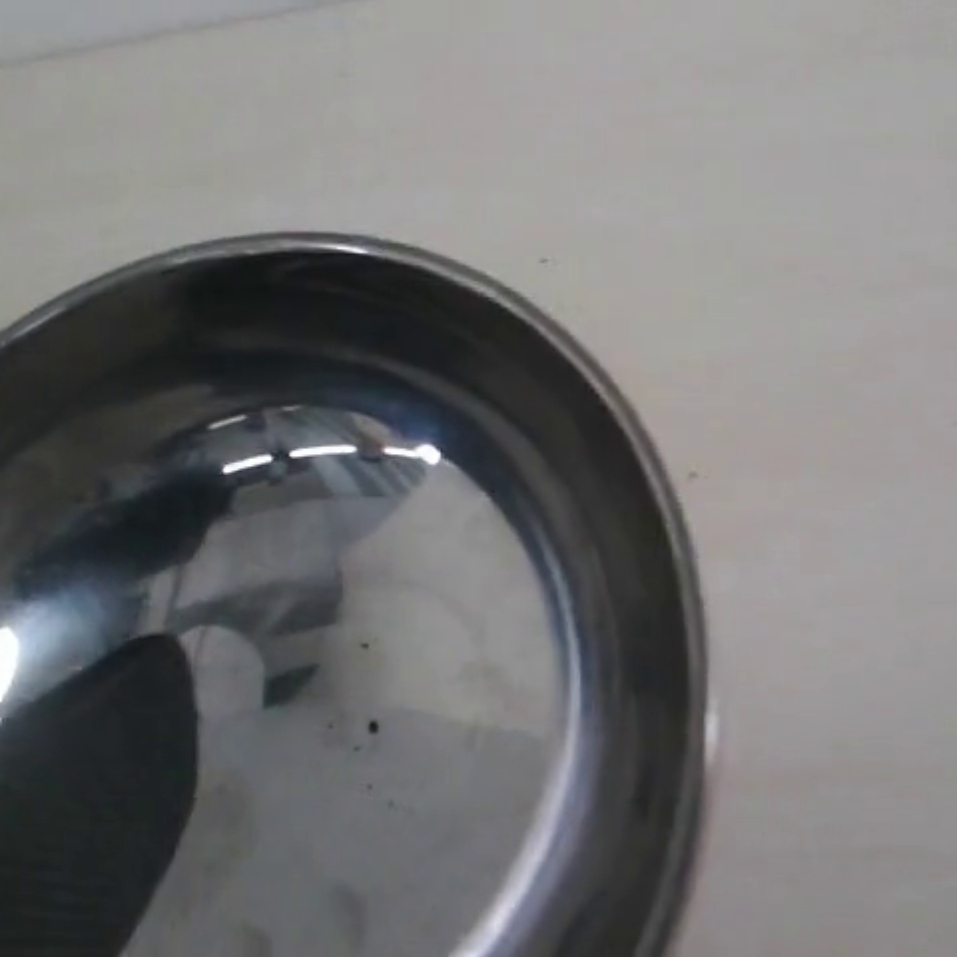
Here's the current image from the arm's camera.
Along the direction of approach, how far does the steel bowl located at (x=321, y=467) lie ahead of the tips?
Roughly 8.9 centimeters.
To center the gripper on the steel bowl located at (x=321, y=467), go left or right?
Left, as far as I can tell.
